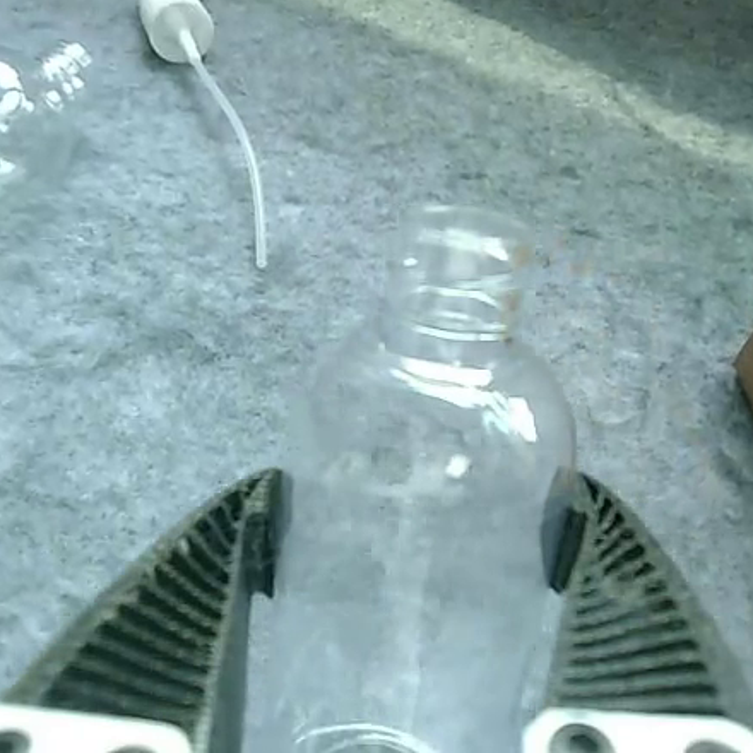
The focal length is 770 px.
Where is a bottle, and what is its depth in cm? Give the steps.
Pixel: (433, 474)
Edges: (291, 471), (566, 503)
Span in pixels = √((566 - 291)² + (503 - 471)²) = 277 px
True span ≈ 4.2 cm
Distance from the camera = focal length × true span / span in pixels = 770 × 4.2 / 277 = 11.7 cm
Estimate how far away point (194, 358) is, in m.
0.207
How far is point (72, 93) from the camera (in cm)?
26.5
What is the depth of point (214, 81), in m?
0.260
